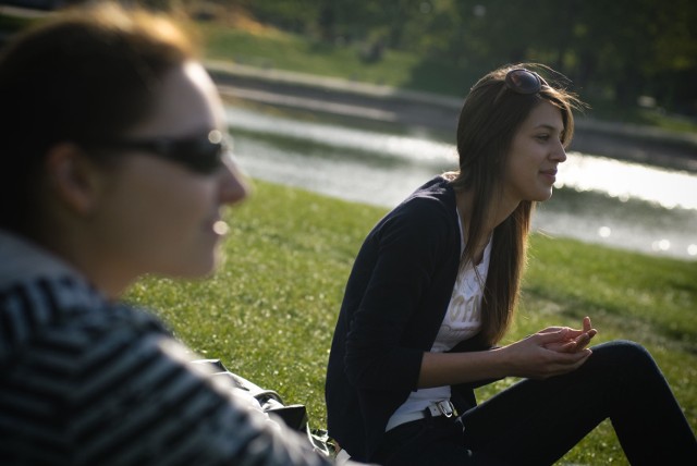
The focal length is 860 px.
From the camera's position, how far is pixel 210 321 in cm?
546

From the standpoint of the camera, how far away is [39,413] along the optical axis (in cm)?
115

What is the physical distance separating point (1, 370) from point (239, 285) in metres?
5.29

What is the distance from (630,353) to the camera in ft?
9.93

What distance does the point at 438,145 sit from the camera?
30016mm

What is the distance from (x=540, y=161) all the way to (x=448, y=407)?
3.30ft

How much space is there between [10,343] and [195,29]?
75 cm

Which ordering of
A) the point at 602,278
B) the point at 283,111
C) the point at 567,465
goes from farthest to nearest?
the point at 283,111 → the point at 602,278 → the point at 567,465

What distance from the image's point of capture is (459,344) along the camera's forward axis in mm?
3189

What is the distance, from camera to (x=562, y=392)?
3.06m

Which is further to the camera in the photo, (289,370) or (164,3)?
(289,370)

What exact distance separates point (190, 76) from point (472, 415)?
2075 mm

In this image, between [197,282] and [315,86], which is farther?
[315,86]

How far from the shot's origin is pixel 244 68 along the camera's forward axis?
41.2m

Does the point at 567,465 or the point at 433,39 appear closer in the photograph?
the point at 567,465

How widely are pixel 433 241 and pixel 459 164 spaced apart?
549mm

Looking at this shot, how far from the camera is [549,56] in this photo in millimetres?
54594

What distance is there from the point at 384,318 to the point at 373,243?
33cm

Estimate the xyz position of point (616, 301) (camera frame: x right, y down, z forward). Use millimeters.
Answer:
(3020, 766, 9648)

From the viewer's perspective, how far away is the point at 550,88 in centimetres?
330

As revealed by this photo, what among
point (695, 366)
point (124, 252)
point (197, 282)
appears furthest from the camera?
point (695, 366)

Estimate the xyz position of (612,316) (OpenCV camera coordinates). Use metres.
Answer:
(2.80, 0.88, 9.10)

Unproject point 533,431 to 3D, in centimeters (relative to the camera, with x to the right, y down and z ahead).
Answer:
(66, 71, 304)
